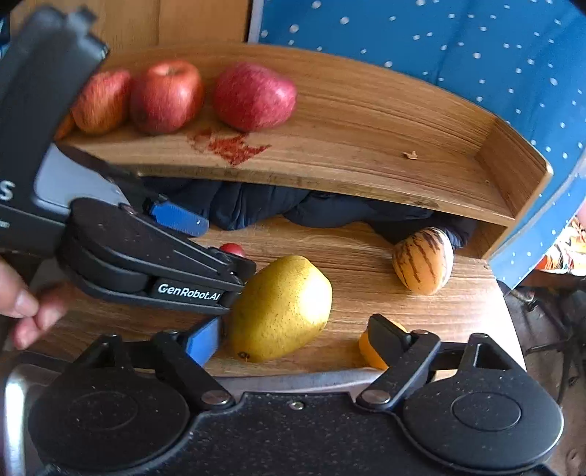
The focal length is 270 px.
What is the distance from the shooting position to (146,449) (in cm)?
3.5

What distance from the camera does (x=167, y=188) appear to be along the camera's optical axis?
0.210 meters

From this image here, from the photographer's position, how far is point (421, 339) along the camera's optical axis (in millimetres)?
90

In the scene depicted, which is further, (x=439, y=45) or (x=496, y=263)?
(x=496, y=263)

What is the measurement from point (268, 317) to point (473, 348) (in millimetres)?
104

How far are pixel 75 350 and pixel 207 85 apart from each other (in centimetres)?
25.7

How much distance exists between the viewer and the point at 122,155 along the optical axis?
181 millimetres

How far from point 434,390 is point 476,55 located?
323 millimetres

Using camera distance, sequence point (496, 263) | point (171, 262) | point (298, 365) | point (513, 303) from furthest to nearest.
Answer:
point (513, 303) > point (496, 263) > point (298, 365) > point (171, 262)

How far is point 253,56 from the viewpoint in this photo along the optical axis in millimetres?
206

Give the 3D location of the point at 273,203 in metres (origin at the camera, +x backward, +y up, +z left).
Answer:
(-0.226, 0.041, 0.020)

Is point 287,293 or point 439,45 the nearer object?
point 287,293

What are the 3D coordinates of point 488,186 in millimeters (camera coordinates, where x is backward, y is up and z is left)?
(-244, 73, -212)

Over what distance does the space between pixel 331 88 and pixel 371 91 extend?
0.136 feet

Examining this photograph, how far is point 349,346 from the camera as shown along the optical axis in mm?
189

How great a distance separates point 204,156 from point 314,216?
0.109 meters

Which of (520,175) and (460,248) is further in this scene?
(460,248)

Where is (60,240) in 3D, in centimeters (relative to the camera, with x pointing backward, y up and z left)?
(-6.8, 0.4, 8.1)

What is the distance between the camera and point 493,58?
0.603 feet

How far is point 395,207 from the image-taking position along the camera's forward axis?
0.241m

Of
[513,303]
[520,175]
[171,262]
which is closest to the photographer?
[171,262]

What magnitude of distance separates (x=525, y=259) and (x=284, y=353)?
1.433ft

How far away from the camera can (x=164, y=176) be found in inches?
7.79
